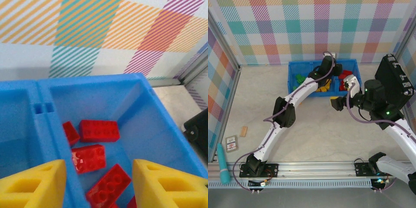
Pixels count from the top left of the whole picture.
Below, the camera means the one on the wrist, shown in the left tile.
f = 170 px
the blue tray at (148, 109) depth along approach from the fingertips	14 cm
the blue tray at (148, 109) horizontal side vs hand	right
